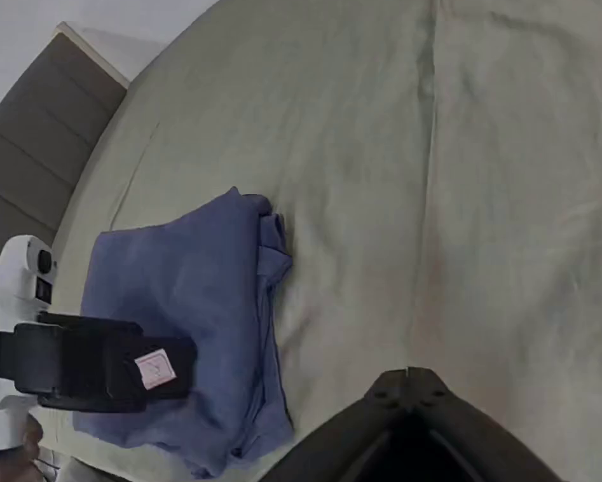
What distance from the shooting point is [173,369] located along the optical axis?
0.197 meters

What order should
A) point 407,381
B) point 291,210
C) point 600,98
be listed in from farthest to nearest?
1. point 291,210
2. point 600,98
3. point 407,381

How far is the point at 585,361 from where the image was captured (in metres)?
0.106

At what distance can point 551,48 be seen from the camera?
0.173 m

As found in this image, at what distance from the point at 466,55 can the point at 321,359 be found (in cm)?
22.5

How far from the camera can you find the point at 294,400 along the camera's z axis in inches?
7.40

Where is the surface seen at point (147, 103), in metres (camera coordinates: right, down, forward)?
(-0.365, -0.296, 0.754)

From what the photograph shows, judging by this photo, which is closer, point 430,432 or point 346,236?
point 430,432

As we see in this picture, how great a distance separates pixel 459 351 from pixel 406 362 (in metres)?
0.026

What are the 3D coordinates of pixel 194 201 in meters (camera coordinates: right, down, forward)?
(-0.109, -0.038, 0.359)

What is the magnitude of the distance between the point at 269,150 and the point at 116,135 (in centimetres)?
71.6

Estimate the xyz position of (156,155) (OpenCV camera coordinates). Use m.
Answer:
(-0.221, -0.121, 0.514)

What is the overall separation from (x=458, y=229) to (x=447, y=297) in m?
0.035

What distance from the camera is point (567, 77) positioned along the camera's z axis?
15.7cm

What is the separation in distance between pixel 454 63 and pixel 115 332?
0.276 meters

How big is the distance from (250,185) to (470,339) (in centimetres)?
21.8

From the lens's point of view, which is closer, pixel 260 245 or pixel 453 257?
pixel 453 257

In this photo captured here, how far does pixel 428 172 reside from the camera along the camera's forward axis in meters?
0.192

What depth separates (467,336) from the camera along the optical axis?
143 millimetres

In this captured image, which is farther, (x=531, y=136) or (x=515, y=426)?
(x=531, y=136)

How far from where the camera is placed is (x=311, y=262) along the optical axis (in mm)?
220

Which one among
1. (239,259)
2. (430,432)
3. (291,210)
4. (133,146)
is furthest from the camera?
(133,146)

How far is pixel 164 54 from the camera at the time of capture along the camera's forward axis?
40.05 inches
